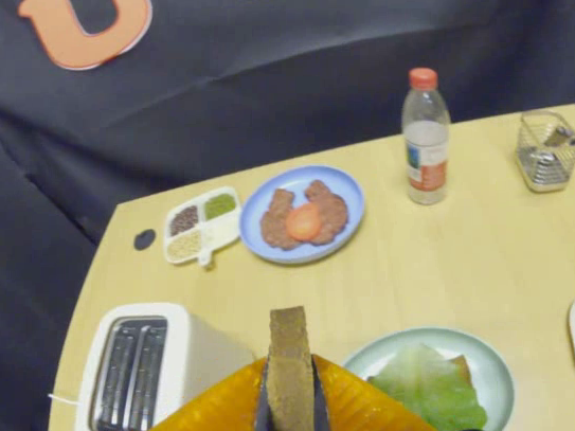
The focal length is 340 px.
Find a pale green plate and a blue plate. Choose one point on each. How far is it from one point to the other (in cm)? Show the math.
Pale green plate: at (490, 376), depth ≈ 27.6 cm
Blue plate: at (292, 180), depth ≈ 61.3 cm
Difference in the image plane ≈ 33.9 cm
Depth difference = 61.3 - 27.6 = 33.7 cm
Total distance = √(difference in the image plane² + depth difference²) = √(33.9² + 33.7²) = 47.8 cm
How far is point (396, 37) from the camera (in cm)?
60.2
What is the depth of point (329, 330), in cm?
40.0
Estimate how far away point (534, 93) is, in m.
0.67
